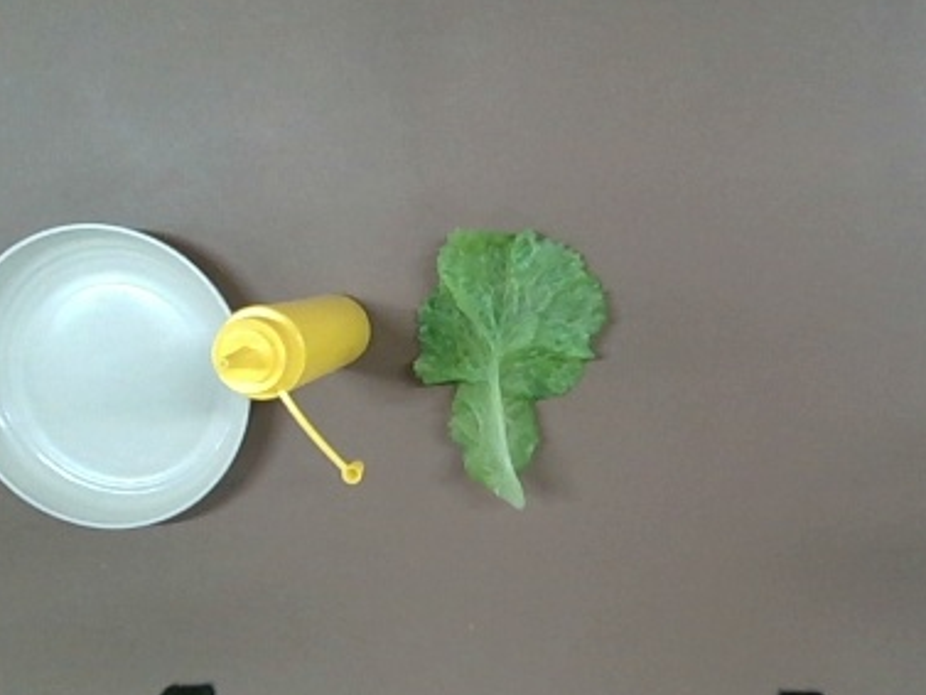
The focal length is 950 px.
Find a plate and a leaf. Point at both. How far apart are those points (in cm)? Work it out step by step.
Plate: pixel (97, 406), depth ≈ 62.7 cm
Leaf: pixel (517, 308), depth ≈ 59.1 cm
Offset in the image plane ≈ 28.8 cm
Depth offset = 62.7 - 59.1 = 3.6 cm
Total distance = √(offset in the image plane² + depth offset²) = √(28.8² + 3.6²) = 29.0 cm
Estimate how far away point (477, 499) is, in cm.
62.9
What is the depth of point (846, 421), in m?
0.606
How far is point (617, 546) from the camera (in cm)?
62.7
